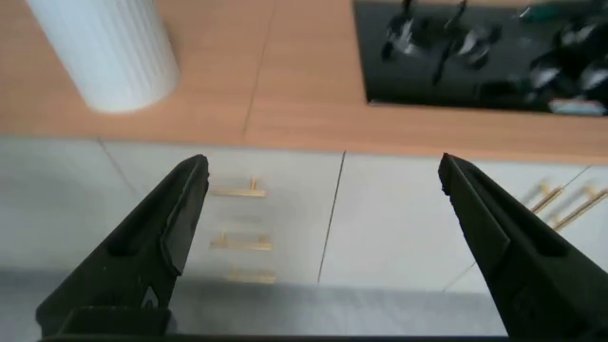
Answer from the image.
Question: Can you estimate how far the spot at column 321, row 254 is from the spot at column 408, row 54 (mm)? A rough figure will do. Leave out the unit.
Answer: 574

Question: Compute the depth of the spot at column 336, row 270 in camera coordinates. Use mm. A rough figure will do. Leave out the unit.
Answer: 1012

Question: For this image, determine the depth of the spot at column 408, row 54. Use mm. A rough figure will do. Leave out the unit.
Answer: 650

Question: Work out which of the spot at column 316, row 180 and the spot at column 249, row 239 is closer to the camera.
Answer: spot at column 316, row 180

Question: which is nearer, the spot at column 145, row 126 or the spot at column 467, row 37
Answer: spot at column 145, row 126

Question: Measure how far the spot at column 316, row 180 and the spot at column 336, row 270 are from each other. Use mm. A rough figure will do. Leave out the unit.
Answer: 525

